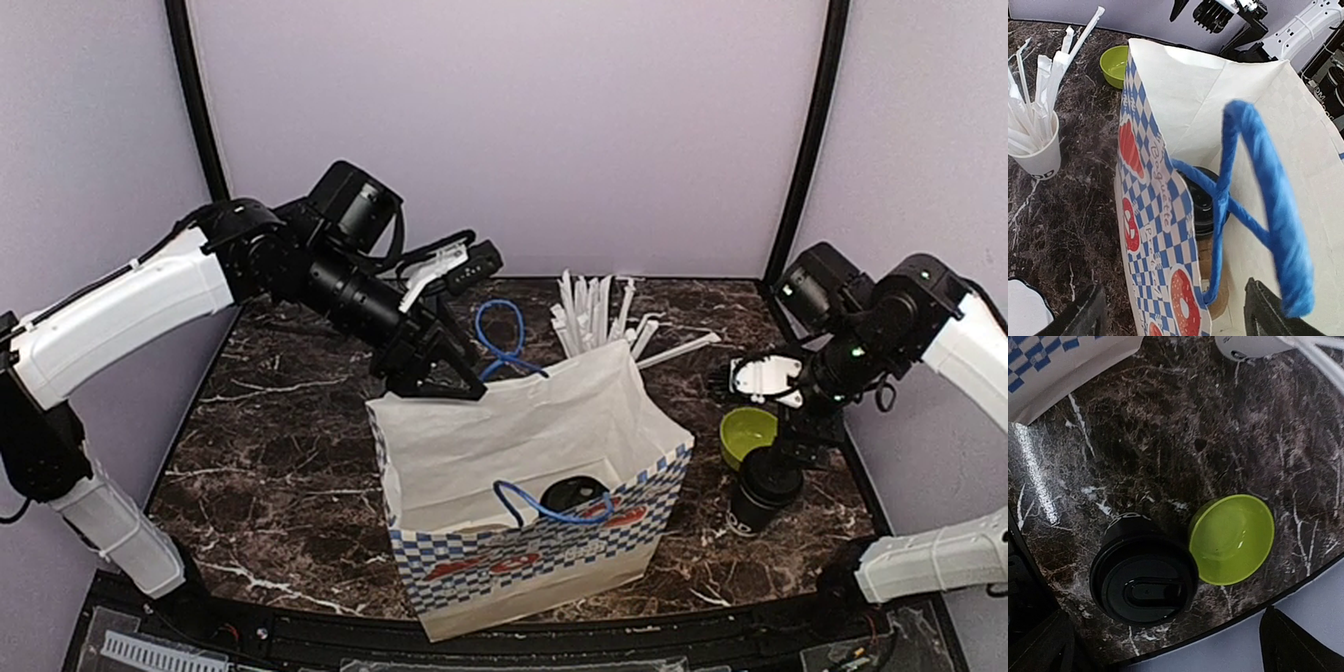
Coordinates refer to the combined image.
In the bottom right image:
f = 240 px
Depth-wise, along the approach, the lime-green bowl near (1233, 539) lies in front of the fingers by 0.194 metres.
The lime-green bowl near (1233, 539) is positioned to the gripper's right.
